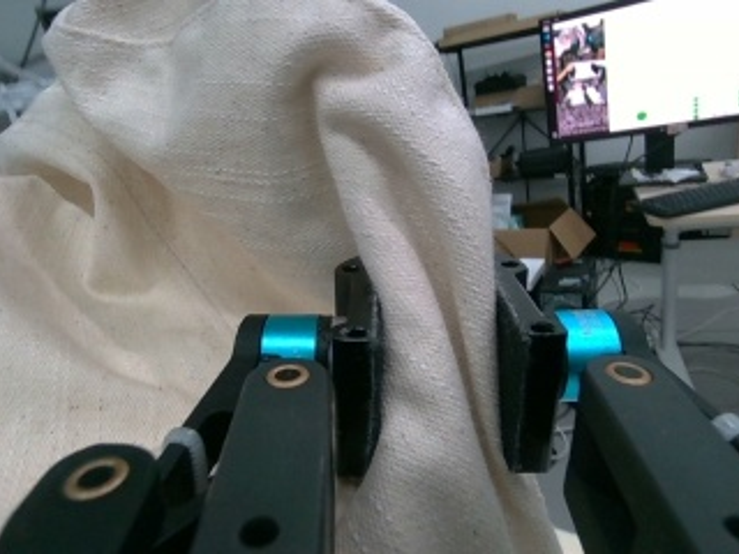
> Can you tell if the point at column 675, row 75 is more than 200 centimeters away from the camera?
no
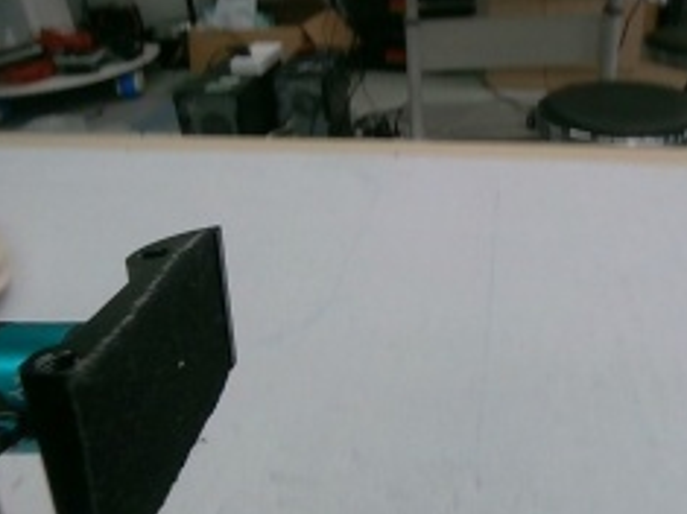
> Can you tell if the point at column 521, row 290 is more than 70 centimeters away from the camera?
no
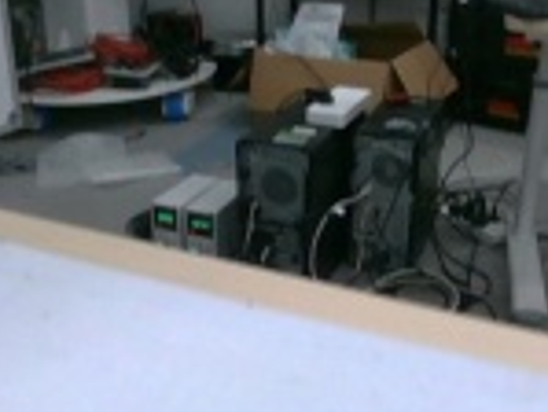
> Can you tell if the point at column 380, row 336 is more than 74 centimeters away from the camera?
no
